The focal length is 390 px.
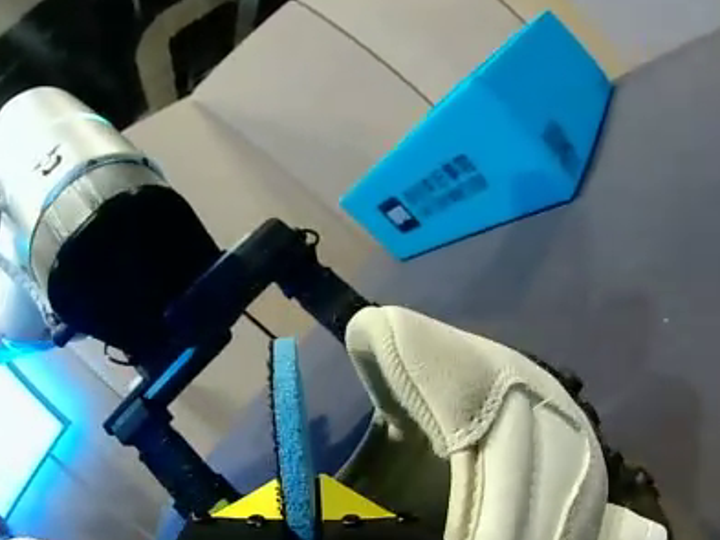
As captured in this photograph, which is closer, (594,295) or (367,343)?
(367,343)

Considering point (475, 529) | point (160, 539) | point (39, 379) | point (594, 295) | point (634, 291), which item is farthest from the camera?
point (39, 379)

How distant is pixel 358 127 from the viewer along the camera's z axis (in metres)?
1.907

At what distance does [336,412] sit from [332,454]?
0.072m

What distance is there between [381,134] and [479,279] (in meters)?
1.716

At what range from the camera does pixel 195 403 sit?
155.4cm

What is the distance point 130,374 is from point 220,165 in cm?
108.3

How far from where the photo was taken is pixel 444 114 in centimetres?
35.1

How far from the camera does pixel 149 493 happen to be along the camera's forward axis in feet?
4.655

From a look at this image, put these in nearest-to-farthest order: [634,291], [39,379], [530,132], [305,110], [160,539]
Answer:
1. [634,291]
2. [530,132]
3. [160,539]
4. [39,379]
5. [305,110]

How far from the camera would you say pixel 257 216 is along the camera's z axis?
5.559ft

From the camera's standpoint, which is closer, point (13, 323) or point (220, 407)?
point (13, 323)

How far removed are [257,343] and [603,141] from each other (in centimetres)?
143.6

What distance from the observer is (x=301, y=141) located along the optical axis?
6.200 feet

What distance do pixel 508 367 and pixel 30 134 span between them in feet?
0.967

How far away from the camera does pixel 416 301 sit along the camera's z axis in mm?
453

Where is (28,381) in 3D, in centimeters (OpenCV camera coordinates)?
(-153.2, 45.6, 124.4)

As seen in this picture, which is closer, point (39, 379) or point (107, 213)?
point (107, 213)

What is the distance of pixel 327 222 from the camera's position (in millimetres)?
1904

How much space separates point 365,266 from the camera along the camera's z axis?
32.91 inches

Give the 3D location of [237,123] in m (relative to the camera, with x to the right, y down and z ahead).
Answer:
(-0.603, -0.783, 1.838)

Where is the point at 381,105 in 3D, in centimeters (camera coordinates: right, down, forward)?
(13.6, -86.9, 190.0)

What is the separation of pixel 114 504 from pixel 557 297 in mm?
1975
